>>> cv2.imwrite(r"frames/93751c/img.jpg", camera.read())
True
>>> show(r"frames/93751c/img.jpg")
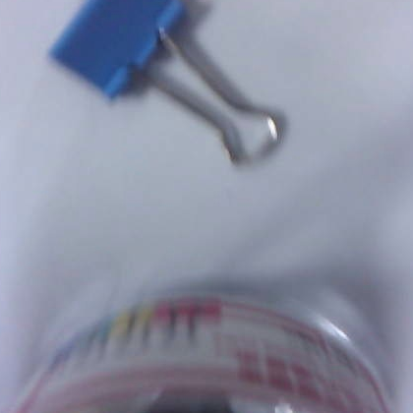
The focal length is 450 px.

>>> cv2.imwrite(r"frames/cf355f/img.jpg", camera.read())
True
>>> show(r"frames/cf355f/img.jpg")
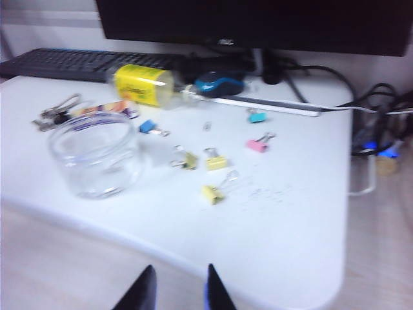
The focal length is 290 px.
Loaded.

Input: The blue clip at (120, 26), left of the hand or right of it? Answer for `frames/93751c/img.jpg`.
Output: left
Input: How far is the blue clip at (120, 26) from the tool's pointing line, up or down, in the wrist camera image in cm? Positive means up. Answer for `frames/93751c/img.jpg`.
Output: 6.3
